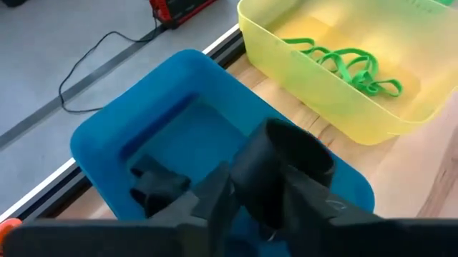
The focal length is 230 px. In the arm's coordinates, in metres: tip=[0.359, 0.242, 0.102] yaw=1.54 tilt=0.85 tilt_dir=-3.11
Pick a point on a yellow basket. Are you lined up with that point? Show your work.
Yellow basket: pixel (404, 29)
Going straight down, the gripper lands at: (252, 170)
Offset right in the picture ~ 0.158 m
Offset up in the picture ~ 0.163 m
Picture right, in the arm's axes = (cos(yaw), sin(yaw)) = (cos(1.54), sin(1.54)) = (0.031, 1.000)
Picture up, in the arm's axes = (-sin(yaw), cos(yaw)) = (-1.000, 0.031)
Move = offset right * picture right + offset up * picture up = 0.158 * (0.031, 1.000) + 0.163 * (-1.000, 0.031) = (-0.158, 0.163) m
Goal = tip + move = (0.359, 0.242) + (-0.158, 0.163) = (0.201, 0.405) m
Length of the move = sqrt((-0.158)**2 + 0.163**2) = 0.227 m
Lined up (within 0.02 m)? 0.227 >= 0.02, so no
